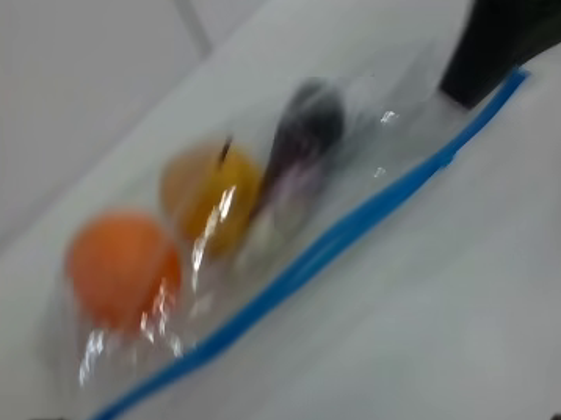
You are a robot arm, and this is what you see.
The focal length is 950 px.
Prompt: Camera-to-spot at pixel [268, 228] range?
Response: Approximately 62 cm

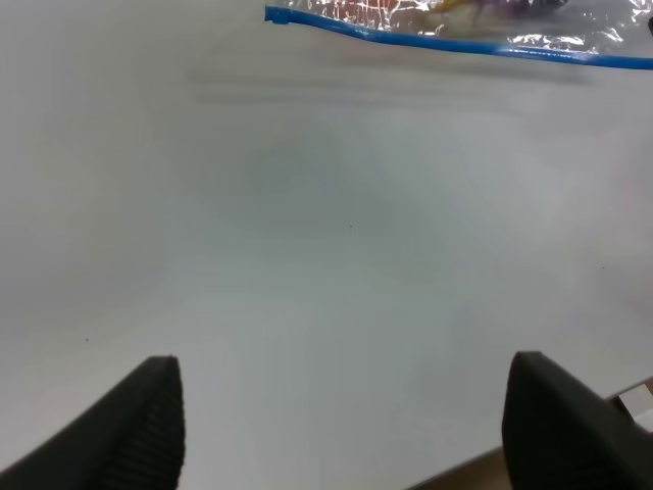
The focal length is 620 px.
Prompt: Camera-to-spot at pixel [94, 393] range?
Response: Approximately 38 cm

